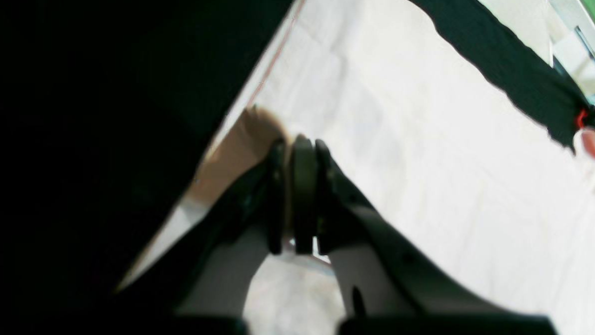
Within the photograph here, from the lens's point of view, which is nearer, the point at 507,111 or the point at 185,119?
the point at 185,119

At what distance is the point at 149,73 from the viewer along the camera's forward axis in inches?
6.21

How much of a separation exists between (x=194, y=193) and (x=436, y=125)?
0.225m

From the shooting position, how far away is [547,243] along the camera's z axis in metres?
0.311

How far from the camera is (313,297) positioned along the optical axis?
171mm

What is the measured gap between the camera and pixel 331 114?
20.9 cm

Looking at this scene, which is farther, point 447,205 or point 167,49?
point 447,205

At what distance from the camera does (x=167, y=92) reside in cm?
16.0

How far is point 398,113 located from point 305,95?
0.091 m

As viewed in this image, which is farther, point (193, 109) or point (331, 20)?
point (331, 20)

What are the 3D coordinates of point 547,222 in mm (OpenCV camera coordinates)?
(295, 65, 317)

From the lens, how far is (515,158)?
31.0cm

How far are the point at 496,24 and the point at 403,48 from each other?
0.196 metres

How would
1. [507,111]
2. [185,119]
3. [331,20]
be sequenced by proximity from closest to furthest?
[185,119]
[331,20]
[507,111]

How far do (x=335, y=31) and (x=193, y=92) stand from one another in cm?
13.3

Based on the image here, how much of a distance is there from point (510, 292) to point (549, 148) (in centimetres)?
20.8

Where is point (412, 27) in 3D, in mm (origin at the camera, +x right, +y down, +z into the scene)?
(116, -141, 273)

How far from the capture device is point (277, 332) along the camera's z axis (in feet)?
0.505

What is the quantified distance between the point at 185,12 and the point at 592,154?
567 millimetres

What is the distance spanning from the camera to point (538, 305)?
11.16 inches

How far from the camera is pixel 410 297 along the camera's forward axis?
0.172 ft

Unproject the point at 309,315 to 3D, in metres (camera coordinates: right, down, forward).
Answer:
(0.007, 0.091, 0.167)

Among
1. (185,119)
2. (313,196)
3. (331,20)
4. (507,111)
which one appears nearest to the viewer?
(313,196)
